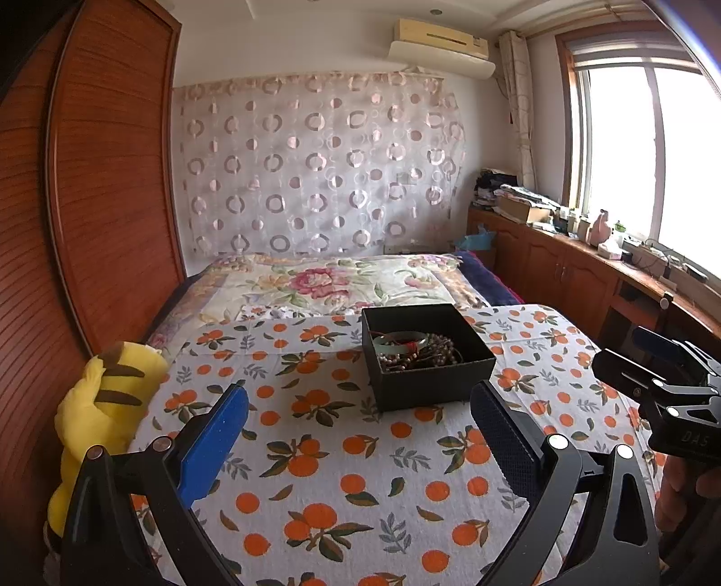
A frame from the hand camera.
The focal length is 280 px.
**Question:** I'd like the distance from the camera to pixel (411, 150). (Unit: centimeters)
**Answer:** 188.8 cm.

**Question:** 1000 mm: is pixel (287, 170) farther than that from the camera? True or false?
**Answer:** True.

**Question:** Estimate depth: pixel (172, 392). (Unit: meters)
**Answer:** 0.280 m.

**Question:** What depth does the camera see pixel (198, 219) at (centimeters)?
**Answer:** 187.6 cm.

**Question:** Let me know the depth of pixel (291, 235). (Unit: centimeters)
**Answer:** 208.7 cm.

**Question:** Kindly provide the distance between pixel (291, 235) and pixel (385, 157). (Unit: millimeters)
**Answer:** 955 mm.

